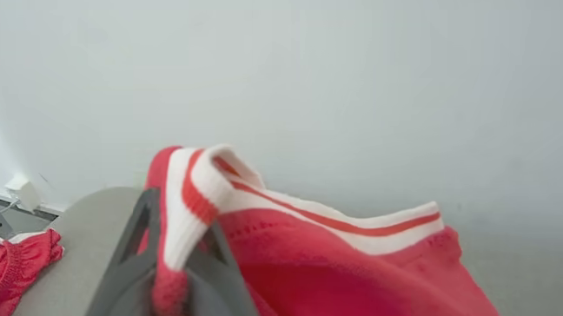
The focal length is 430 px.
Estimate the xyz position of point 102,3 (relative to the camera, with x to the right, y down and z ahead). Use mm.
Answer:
(-281, -248, 651)

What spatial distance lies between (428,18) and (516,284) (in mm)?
266

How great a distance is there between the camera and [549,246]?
0.545 metres

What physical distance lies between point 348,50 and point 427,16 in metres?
0.087

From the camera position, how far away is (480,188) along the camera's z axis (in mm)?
547

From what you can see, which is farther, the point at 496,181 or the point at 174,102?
the point at 174,102

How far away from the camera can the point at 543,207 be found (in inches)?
20.73

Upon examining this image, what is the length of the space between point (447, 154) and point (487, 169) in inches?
1.74

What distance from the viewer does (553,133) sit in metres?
0.486

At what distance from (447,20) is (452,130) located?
0.402ft

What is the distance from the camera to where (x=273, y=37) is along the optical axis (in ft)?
1.837

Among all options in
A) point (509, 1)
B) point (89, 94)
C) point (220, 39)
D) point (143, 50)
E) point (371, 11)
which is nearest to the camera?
point (509, 1)

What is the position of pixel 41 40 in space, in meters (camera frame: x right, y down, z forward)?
(-0.459, -0.232, 0.763)

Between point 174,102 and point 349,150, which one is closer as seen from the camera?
point 349,150

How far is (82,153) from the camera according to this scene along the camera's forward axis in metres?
0.895

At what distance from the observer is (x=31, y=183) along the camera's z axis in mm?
1105

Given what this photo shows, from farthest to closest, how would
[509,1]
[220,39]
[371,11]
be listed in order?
[220,39] → [371,11] → [509,1]

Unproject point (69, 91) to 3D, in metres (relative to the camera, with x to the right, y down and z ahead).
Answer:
(-0.423, -0.138, 0.806)

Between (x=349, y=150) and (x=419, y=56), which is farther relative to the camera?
(x=349, y=150)

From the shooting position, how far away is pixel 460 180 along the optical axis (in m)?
0.553

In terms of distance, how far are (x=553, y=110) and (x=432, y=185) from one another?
0.148 meters

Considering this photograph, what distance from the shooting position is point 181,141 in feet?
2.393

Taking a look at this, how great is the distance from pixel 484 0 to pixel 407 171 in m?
0.209
